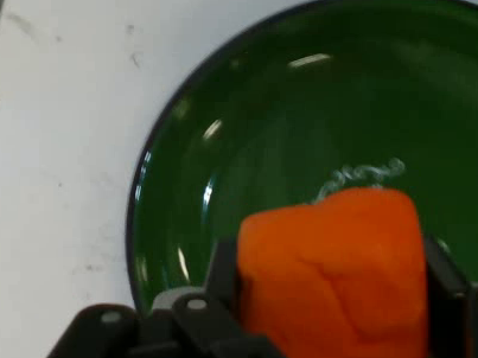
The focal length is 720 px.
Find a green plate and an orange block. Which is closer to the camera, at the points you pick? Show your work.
Green plate: at (424, 95), depth ~ 34.8 cm
Orange block: at (331, 269), depth ~ 15.5 cm
Comparison: 15.5 < 34.8
Closer to the camera: orange block
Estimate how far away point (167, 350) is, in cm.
13.1
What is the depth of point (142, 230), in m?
0.361
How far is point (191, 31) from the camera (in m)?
0.403
